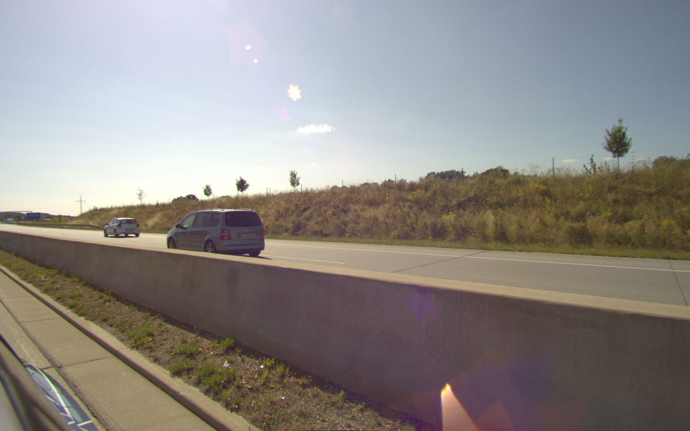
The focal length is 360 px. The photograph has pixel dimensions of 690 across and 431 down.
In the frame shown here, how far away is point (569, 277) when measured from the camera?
7.40 metres

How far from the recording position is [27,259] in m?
13.0

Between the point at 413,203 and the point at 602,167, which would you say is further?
the point at 413,203

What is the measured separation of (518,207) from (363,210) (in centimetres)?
1024

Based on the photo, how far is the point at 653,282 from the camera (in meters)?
6.76

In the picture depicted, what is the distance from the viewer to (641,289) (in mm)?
6025

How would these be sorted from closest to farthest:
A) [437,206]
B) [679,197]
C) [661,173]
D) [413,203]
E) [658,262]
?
[658,262]
[679,197]
[661,173]
[437,206]
[413,203]

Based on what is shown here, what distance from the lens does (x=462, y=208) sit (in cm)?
2089

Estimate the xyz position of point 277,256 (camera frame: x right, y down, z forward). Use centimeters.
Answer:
(-153, 101, 888)

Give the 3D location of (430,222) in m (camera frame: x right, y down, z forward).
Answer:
(5.14, 0.45, 20.26)

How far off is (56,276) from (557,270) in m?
12.3

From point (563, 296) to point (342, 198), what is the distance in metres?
25.9

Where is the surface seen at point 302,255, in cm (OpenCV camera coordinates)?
(-90, 97, 872)

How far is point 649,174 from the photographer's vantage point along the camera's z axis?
1656 centimetres

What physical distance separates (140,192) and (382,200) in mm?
68383

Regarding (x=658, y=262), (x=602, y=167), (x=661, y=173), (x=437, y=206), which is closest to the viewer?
(x=658, y=262)

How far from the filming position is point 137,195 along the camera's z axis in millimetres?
76287

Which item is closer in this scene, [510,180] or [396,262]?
[396,262]

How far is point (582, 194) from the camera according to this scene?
17.3 m

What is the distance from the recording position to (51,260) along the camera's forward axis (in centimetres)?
1056

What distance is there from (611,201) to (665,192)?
1.92 m

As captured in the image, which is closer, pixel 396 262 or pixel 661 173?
pixel 396 262

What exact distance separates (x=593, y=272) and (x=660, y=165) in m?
12.9
